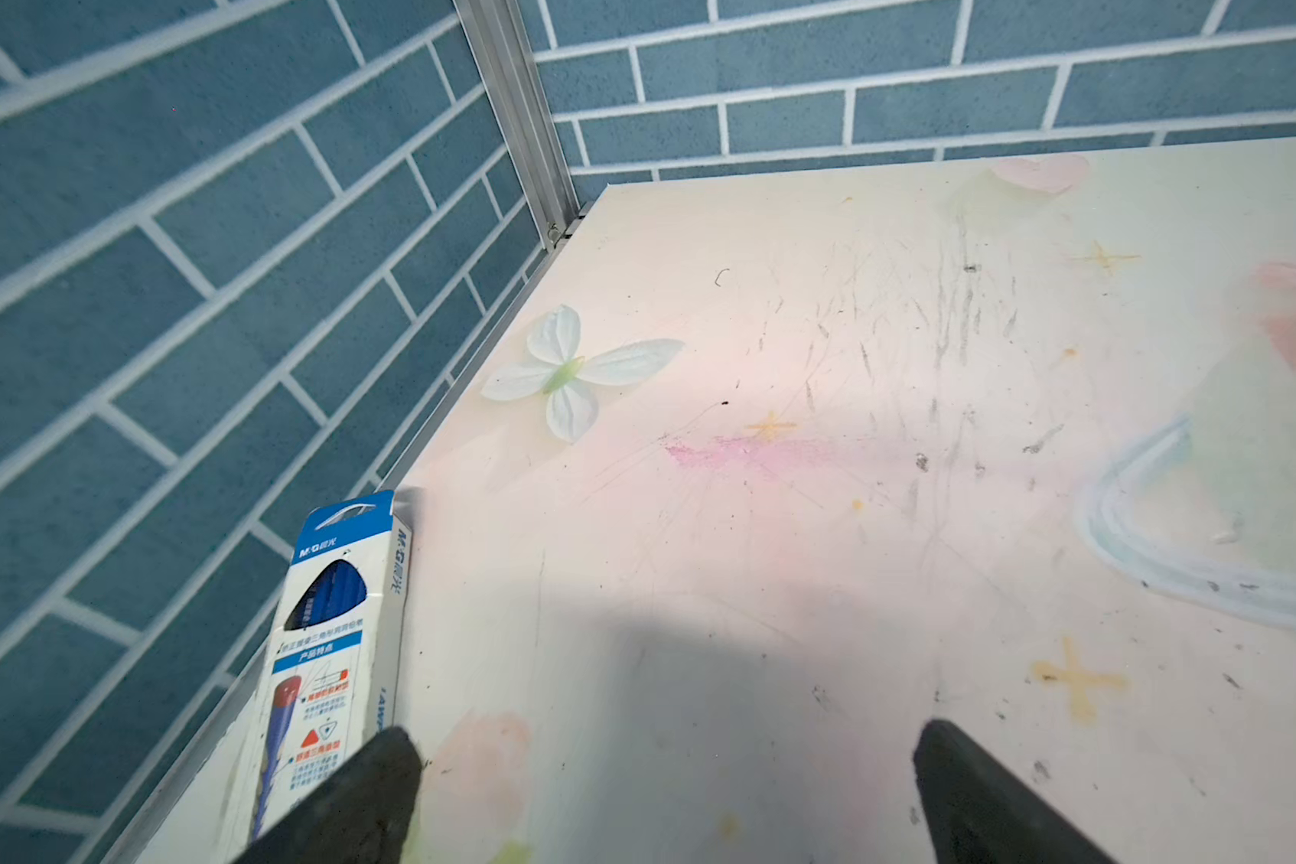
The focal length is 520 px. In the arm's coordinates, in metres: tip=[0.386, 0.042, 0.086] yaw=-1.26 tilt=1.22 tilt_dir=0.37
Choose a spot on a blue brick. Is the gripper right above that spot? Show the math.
Blue brick: at (56, 167)
Going straight down, the gripper lands at: (711, 813)
Error right in the image ~ -0.218 m
Error up in the image ~ 0.174 m
Image right, in the arm's axes = (cos(yaw), sin(yaw)) = (cos(-1.26), sin(-1.26)) = (0.306, -0.952)
Image up, in the arm's axes = (-sin(yaw), cos(yaw)) = (0.952, 0.306)
Move = error right * image right + error up * image up = -0.218 * (0.306, -0.952) + 0.174 * (0.952, 0.306) = (0.099, 0.261) m
Goal = tip + move = (0.386, 0.042) + (0.099, 0.261) = (0.485, 0.303) m
Length of the move = sqrt(0.099**2 + 0.261**2) = 0.279 m
Lined up (within 0.02 m)? 0.279 >= 0.02, so no
